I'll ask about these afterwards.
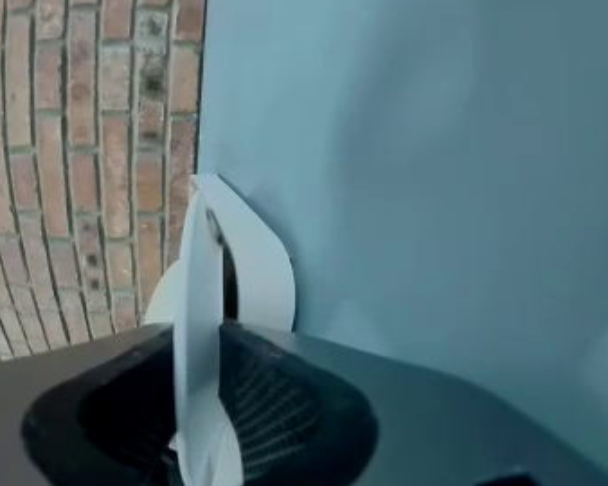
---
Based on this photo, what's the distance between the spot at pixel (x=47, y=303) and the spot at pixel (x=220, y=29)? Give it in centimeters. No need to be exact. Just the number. 64
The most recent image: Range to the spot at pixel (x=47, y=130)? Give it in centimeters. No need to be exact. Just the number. 29
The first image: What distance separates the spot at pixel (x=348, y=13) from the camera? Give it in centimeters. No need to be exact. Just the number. 9
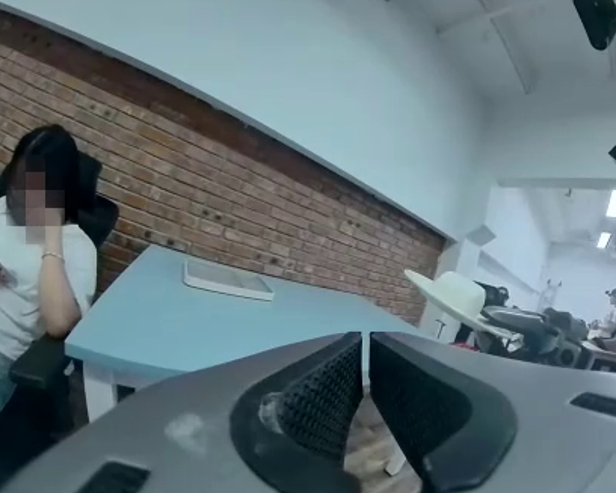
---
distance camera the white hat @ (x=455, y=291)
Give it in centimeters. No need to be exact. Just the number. 24
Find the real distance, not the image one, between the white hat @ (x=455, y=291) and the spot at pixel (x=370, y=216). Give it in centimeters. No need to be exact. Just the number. 131
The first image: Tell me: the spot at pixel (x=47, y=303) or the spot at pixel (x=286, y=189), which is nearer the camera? spot at pixel (x=286, y=189)
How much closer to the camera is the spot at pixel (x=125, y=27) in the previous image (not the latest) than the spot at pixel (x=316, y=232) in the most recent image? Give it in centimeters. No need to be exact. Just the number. 107
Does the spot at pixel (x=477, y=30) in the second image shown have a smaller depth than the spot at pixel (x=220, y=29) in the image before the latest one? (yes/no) No
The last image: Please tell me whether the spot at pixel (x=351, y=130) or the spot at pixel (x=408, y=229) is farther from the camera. spot at pixel (x=408, y=229)
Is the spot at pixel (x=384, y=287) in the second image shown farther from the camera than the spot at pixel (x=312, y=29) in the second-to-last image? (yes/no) Yes
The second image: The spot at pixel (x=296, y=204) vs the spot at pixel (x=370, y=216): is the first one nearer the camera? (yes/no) Yes
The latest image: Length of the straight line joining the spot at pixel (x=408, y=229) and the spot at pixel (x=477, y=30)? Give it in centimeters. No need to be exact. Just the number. 187
